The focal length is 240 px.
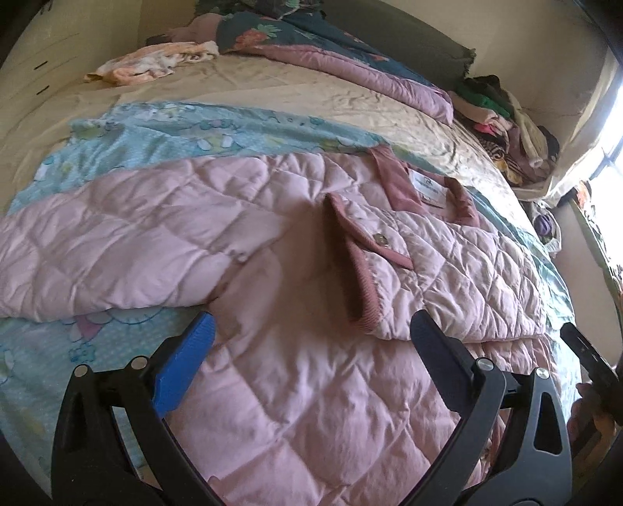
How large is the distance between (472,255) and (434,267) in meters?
0.084

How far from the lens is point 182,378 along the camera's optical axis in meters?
0.069

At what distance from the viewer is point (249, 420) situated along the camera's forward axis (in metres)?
0.115

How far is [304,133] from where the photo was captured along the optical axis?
364 millimetres

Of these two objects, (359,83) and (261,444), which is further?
(359,83)

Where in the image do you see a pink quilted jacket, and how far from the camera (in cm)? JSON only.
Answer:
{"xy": [312, 304], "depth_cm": 18.0}

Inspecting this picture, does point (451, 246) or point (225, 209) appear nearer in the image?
point (225, 209)

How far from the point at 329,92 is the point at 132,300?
30.07 inches

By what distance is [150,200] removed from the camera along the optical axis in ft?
0.596

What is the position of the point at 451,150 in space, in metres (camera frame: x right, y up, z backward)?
(0.492, 0.339, -0.686)

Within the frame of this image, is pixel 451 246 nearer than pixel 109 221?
No

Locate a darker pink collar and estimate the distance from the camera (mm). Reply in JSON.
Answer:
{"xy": [393, 183], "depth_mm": 311}

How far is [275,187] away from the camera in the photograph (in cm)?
24.4

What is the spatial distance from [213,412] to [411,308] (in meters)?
0.160

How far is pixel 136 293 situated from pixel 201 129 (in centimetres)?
29.0

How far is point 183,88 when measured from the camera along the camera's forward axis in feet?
1.436

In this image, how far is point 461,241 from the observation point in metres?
0.263

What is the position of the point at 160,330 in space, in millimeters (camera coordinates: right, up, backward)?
(-117, -64, -152)

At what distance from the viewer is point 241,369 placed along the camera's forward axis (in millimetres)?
136

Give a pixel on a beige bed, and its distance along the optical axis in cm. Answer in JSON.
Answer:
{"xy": [273, 86], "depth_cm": 55.4}
